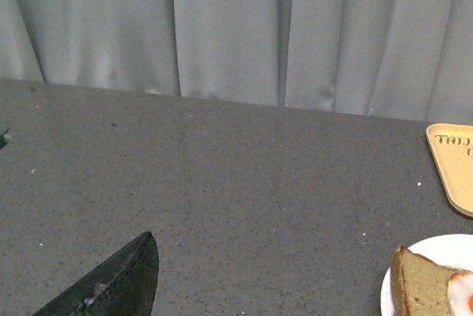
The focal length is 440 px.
remaining end effector advance to the plate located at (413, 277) ... 8.1 inches
the plate alignment move from the gripper's centerline ... right: 3.6 inches / down: 8.2 inches
